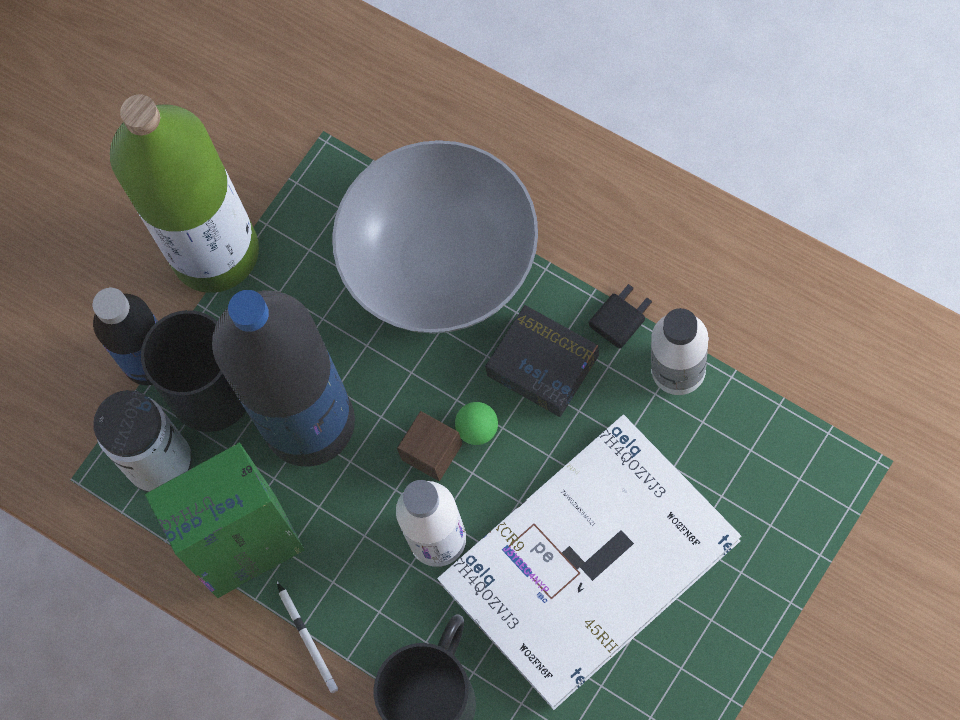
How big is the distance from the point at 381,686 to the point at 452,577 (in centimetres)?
12.4

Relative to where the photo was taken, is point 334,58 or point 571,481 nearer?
point 571,481

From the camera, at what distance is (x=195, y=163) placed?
1.74 m

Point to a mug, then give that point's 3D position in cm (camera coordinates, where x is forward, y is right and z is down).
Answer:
(190, 368), at (193.3, -27.6, 0.8)

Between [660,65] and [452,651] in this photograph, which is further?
[660,65]

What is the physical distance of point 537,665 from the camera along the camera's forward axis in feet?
5.91

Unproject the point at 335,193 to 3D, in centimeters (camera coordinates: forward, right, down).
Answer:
(198.5, -14.1, -16.3)

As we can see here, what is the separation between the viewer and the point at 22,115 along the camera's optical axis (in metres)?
2.04

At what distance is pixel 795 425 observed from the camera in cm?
187.2

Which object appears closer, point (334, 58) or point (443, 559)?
point (443, 559)

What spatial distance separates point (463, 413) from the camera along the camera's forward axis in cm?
186.4

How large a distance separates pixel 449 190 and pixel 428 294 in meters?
0.10

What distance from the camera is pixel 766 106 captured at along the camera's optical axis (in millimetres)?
2768

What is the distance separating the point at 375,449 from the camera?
1897 mm

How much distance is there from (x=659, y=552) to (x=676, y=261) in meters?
0.29

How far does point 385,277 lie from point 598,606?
38.0 cm

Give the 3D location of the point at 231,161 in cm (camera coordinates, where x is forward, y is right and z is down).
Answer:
(200.6, -24.6, -19.6)

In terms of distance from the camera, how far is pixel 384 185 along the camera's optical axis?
1.95m
